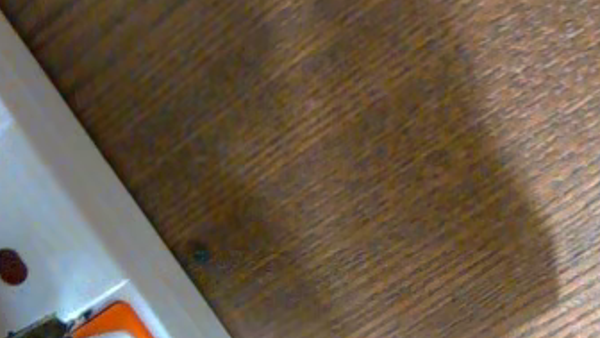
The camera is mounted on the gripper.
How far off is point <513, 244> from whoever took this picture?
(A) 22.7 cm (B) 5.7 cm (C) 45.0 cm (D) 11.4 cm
D
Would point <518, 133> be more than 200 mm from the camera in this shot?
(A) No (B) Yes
A
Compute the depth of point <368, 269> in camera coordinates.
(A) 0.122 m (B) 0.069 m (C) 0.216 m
A
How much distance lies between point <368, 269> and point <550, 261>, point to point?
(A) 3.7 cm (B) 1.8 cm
A
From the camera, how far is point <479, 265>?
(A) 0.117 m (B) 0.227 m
A
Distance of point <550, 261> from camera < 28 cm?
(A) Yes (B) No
A
